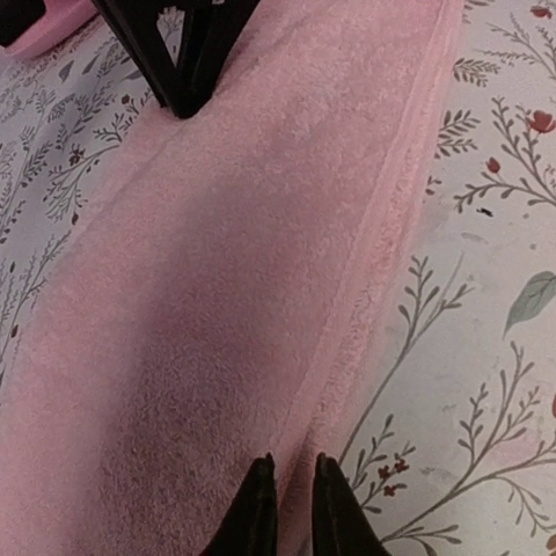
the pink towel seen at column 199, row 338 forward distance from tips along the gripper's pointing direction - 1.9 inches.
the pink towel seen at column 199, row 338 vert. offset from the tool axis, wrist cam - Up: 0.3 inches.
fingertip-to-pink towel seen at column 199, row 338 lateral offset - Left: 1.3 inches.
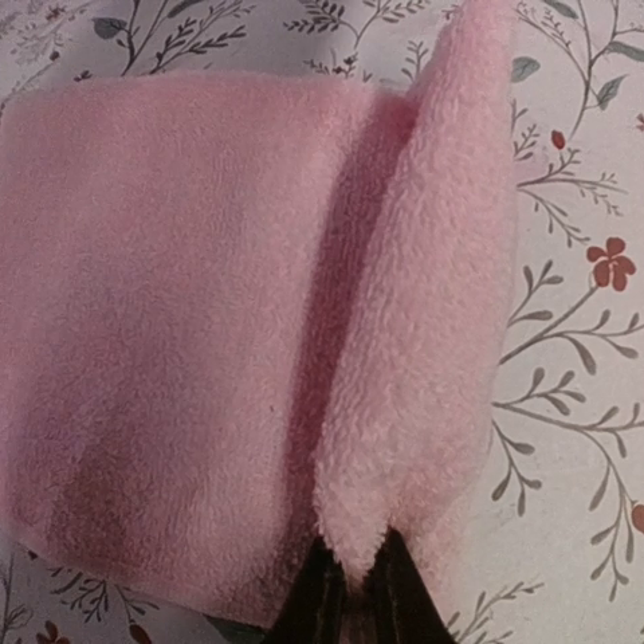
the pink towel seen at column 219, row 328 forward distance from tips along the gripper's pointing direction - 1.3 inches.
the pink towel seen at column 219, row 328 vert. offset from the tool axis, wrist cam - Up: 1.5 inches.
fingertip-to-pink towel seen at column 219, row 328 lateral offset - Left: 1.3 inches.
